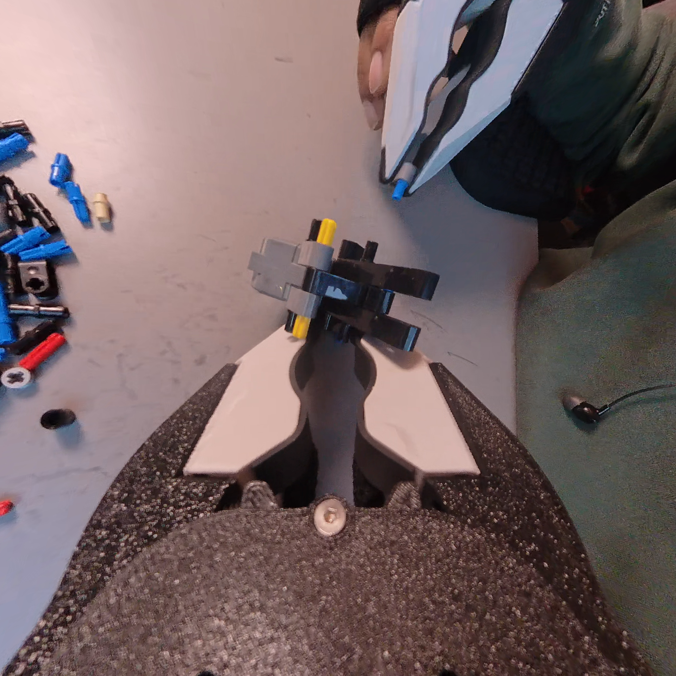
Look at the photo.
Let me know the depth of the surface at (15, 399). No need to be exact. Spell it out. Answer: four inches
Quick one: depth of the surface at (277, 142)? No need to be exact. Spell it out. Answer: seven inches
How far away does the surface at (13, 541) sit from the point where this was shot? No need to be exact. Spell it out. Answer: four inches
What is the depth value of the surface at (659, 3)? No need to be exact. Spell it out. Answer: sixty-four inches
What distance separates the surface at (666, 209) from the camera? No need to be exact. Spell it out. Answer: nine inches
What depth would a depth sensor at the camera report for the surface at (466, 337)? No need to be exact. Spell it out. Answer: eight inches
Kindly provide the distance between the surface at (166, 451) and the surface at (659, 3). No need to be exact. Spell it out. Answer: one hundred twenty-three inches
